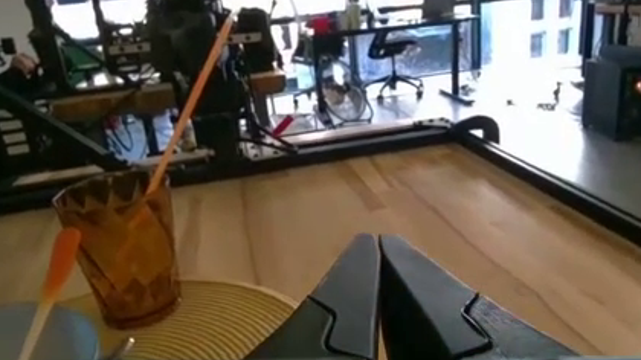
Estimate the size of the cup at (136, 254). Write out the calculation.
True span ≈ 13.2 cm
Endpoints: (102, 176), (163, 317)
Span in pixels = sqrt((163 - 102)^2 + (317 - 176)^2) = 154 px
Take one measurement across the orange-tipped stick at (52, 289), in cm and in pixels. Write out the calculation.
True span ≈ 7.9 cm
Endpoints: (33, 351), (72, 227)
Span in pixels = sqrt((72 - 33)^2 + (351 - 227)^2) = 130 px
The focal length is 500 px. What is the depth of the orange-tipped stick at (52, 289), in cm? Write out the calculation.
Depth = focal length * true span / span in pixels = 500 * 7.9 / 130 = 30.4 cm
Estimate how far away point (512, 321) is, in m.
0.069
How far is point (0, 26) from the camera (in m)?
3.484
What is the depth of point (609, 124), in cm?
311.5
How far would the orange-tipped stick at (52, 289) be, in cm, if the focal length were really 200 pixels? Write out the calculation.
Depth = focal length * true span / span in pixels = 200 * 7.9 / 130 = 12.2 cm
